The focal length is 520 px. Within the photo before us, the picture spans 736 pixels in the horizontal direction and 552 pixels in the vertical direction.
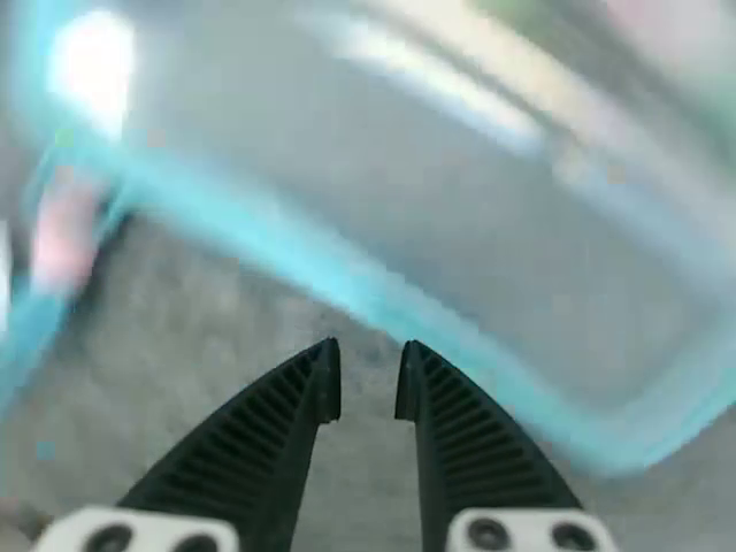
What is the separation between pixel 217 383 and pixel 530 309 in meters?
0.102

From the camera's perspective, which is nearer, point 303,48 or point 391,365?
point 303,48

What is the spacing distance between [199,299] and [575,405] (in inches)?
5.01

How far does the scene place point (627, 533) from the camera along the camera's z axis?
19.6cm

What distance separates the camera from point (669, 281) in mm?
163

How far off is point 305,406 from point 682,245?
0.126m

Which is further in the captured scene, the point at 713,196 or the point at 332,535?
the point at 332,535

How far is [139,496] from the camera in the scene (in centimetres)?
8.2

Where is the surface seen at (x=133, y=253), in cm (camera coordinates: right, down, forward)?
(-7.1, -0.7, 15.0)

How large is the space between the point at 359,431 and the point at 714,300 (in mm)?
123

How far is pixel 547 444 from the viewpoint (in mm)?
180

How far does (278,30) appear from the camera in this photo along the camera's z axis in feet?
0.441

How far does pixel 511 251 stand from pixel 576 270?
2.2 cm

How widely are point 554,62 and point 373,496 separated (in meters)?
0.150

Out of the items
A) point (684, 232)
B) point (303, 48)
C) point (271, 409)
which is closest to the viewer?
point (271, 409)

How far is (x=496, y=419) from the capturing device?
4.03 inches

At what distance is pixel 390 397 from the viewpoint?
0.170 m

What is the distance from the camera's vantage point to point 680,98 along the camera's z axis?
146 mm

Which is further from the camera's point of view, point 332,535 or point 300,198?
point 332,535

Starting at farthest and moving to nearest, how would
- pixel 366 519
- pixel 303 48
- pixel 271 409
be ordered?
pixel 366 519 > pixel 303 48 > pixel 271 409

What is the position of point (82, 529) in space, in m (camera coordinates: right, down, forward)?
(-0.041, 0.035, 0.071)

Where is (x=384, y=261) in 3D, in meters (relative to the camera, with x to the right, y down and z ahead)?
(0.002, -0.005, 0.156)

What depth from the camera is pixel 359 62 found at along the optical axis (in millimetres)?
138
